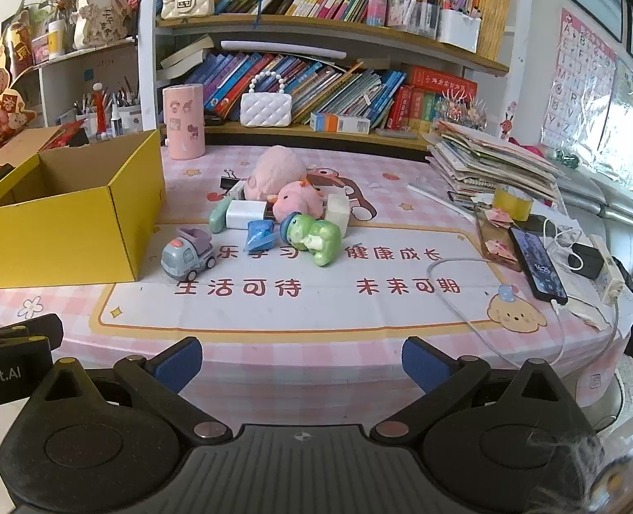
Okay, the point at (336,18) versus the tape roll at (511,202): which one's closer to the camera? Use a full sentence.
Of the point at (336,18) and the tape roll at (511,202), the camera is closer to the tape roll at (511,202).

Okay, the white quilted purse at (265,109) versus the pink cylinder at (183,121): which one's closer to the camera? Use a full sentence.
Of the white quilted purse at (265,109) and the pink cylinder at (183,121), the camera is closer to the pink cylinder.

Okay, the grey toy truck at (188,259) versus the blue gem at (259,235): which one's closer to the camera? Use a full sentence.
Of the grey toy truck at (188,259) and the blue gem at (259,235), the camera is closer to the grey toy truck.

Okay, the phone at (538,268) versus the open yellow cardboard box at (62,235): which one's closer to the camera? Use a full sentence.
Of the phone at (538,268) and the open yellow cardboard box at (62,235), the camera is closer to the open yellow cardboard box.

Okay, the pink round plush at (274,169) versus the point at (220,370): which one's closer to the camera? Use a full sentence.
Of the pink round plush at (274,169) and the point at (220,370), the camera is closer to the point at (220,370).

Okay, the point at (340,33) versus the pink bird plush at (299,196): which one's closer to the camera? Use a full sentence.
Of the point at (340,33) and the pink bird plush at (299,196), the camera is closer to the pink bird plush at (299,196).

